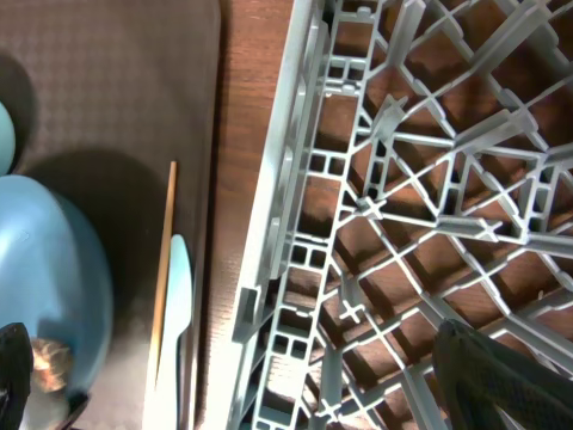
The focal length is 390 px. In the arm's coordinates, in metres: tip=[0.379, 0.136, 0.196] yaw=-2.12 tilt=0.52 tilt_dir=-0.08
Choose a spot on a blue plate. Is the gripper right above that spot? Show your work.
Blue plate: at (23, 272)
Where the gripper would land: (304, 270)
Gap right in the image ~ -0.237 m
Gap up in the image ~ -0.010 m
Image right, in the arm's axes = (cos(yaw), sin(yaw)) = (cos(-2.12), sin(-2.12)) = (-0.522, -0.853)
Image up, in the arm's axes = (-sin(yaw), cos(yaw)) = (0.853, -0.522)
Move = gap right * image right + gap up * image up = -0.237 * (-0.522, -0.853) + (-0.010) * (0.853, -0.522) = (0.115, 0.207) m
Target = tip + move = (0.379, 0.136) + (0.115, 0.207) = (0.494, 0.343) m
Distance to move = sqrt(0.115**2 + 0.207**2) = 0.237 m
Lined up (within 0.02 m)? 0.237 >= 0.02, so no
